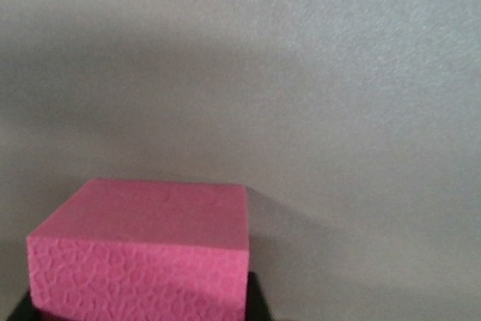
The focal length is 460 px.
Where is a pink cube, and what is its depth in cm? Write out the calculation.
Location: (139, 264)
Edges: (31, 293), (244, 293)
Apparent size = 244 − 31 = 213 px
True size ≈ 5.9 cm
Distance = focal length × true size ÷ apparent size = 460 × 5.9 ÷ 213 = 12.7 cm
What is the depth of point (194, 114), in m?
0.170
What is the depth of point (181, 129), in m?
0.172
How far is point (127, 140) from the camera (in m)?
0.175
